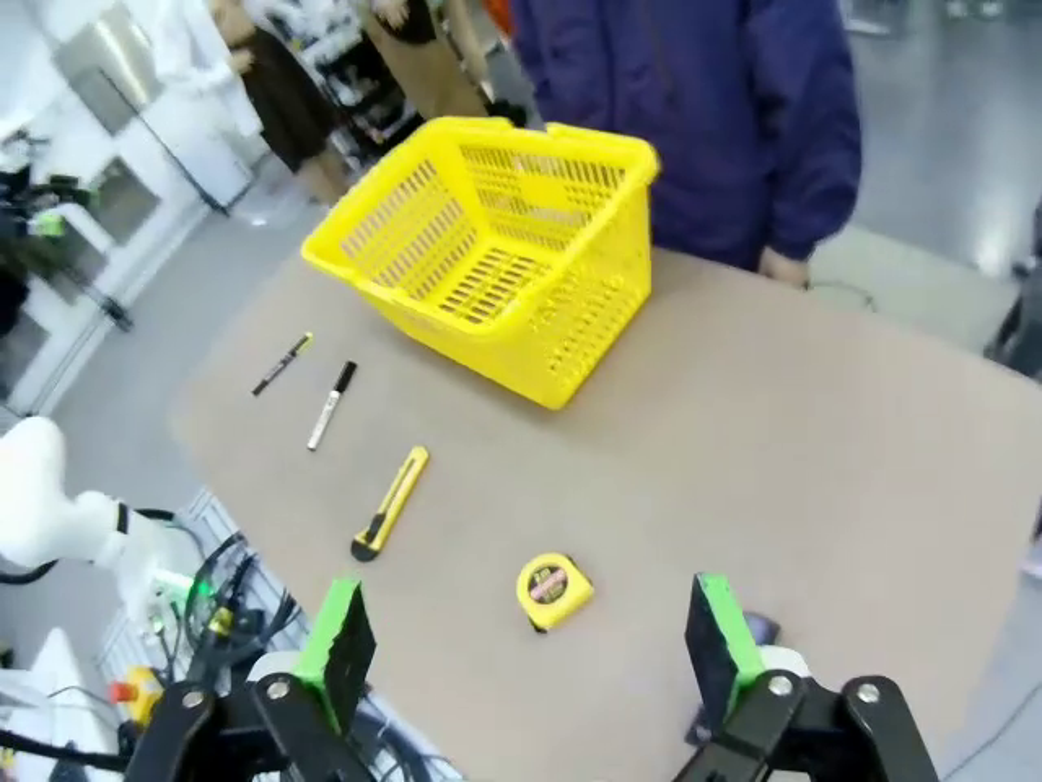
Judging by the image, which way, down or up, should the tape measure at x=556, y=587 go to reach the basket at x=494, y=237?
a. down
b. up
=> b
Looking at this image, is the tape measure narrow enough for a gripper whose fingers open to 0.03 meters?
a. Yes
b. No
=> b
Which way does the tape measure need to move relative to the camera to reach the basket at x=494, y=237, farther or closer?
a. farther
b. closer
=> a
